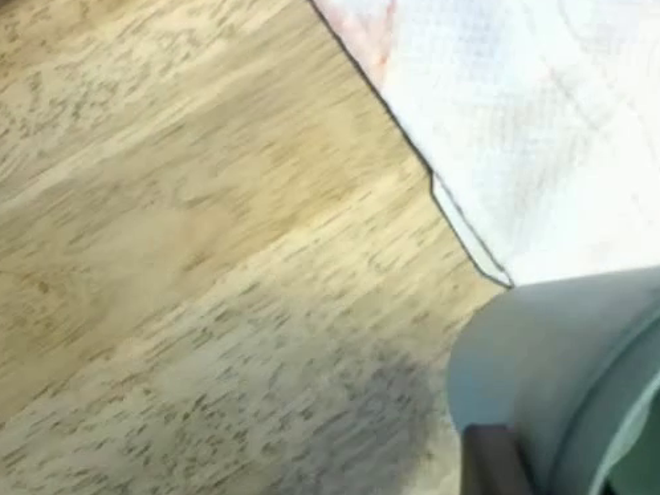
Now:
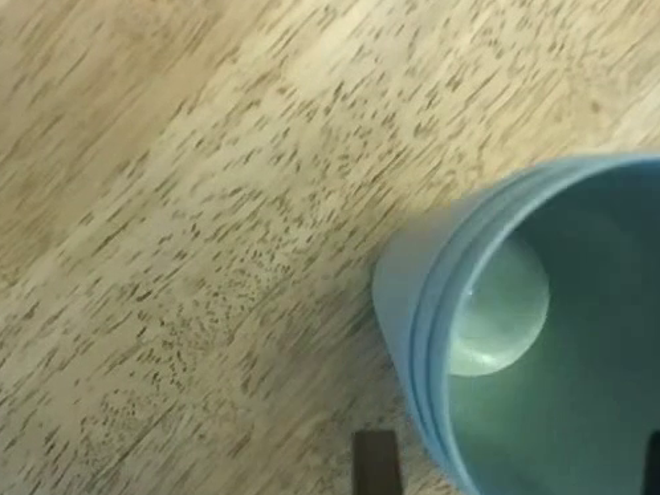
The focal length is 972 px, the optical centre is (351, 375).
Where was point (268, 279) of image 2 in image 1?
out of view
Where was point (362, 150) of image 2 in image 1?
[210, 457]
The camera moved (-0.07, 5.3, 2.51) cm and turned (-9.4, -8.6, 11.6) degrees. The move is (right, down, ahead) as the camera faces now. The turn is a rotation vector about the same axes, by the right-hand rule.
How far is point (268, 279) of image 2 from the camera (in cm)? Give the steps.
Match in image 1: out of view, so can't triangulate
Depth by eye ≈ 34.1 cm
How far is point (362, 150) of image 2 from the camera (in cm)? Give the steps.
Match in image 1: (210, 457)
Lens distortion: small
With the camera's turn undone = (210, 457) rotated by (9.4, 8.6, -11.6) degrees = (359, 310)
Shift in y = 310 - 150 = 160 px
Pixels from centre = 310 - 375 = -65 px
Depth = (focal length · move down - pixels from centre · move ahead) / shift = (972 · 5.3 - (-65) · 2.51) / 160 = (5151.6 - (-163.15)) / 160 = 5314.75 / 160 = 33.2 cm
